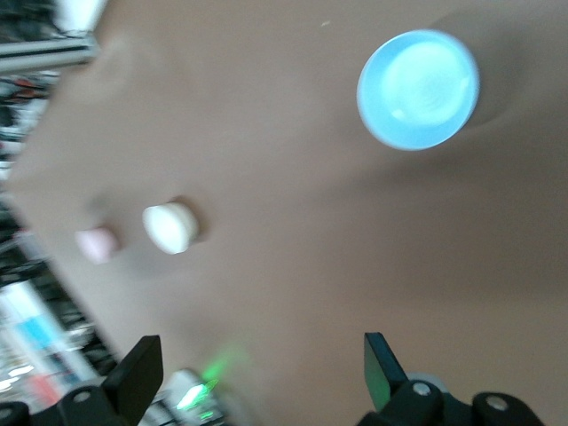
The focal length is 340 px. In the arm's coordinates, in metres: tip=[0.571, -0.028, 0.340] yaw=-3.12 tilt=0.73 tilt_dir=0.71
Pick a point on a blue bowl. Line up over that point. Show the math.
Blue bowl: pixel (419, 82)
Going straight down, the gripper lands at: (432, 144)
Gap right in the image ≈ -0.033 m
Gap up in the image ≈ 0.061 m
Image right, in the arm's axes = (cos(yaw), sin(yaw)) = (cos(-3.12), sin(-3.12)) = (-1.000, -0.022)
Image up, in the arm's axes = (-sin(yaw), cos(yaw)) = (0.022, -1.000)
Move = gap right × image right + gap up × image up = -0.033 × (-1.000, -0.022) + 0.061 × (0.022, -1.000) = (0.034, -0.060) m
Goal = tip + move = (0.571, -0.028) + (0.034, -0.060) = (0.605, -0.088) m
Length of the move = √(0.034² + (-0.060)²) = 0.069 m
Lined up already (within 0.02 m)? 0.069 ≥ 0.02, so no
